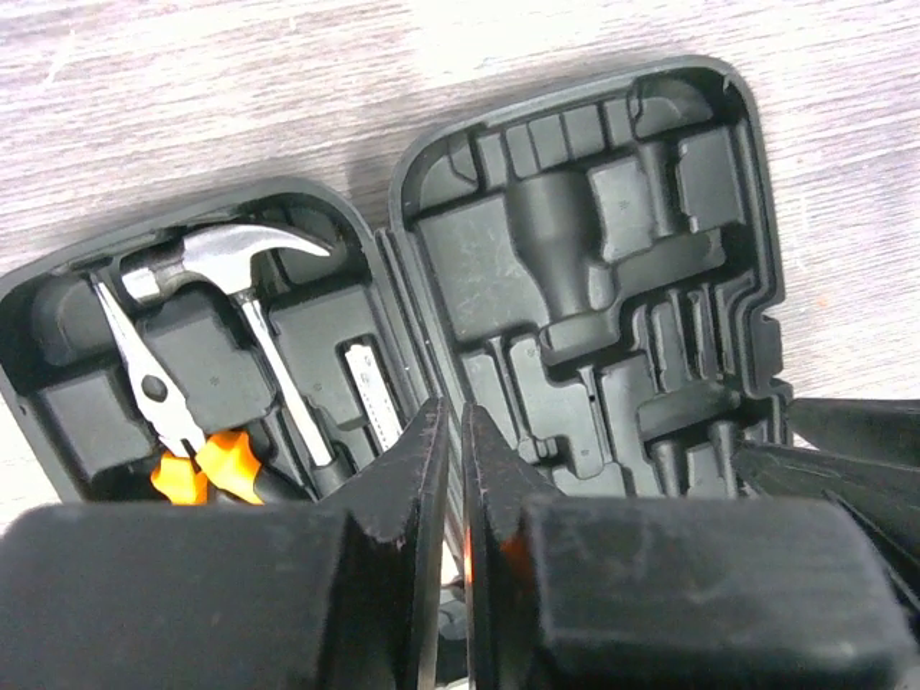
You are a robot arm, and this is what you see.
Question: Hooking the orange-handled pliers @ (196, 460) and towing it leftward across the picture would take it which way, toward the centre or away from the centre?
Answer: away from the centre

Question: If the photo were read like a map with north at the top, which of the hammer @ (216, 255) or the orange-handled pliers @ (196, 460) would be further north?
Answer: the hammer

